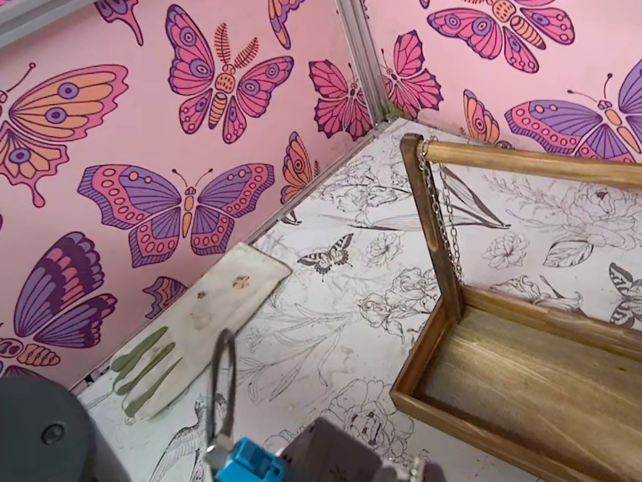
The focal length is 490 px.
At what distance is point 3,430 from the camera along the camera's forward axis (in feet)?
0.556

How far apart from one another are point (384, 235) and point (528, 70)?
30.8cm

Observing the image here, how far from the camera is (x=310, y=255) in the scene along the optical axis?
75.1cm

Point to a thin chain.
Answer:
[444,216]

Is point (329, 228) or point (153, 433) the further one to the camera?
point (329, 228)

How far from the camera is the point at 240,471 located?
154mm

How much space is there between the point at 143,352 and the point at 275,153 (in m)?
0.363

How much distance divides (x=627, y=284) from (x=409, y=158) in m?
0.319

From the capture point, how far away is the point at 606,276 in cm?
53.9

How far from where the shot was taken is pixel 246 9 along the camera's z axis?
2.509 feet

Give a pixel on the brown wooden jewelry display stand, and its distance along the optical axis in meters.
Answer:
(566,393), 0.471 meters

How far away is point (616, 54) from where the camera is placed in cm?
53.9

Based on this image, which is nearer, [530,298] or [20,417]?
[20,417]

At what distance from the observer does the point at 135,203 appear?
771 mm

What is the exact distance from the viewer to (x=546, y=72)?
63.6 centimetres

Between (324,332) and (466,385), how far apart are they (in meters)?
0.200

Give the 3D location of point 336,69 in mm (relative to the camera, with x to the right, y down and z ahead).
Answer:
(34, -297, 901)

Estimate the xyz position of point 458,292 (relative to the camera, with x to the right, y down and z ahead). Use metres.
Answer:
(0.163, 0.056, 0.553)

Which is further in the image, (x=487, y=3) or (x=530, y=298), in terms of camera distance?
(x=487, y=3)
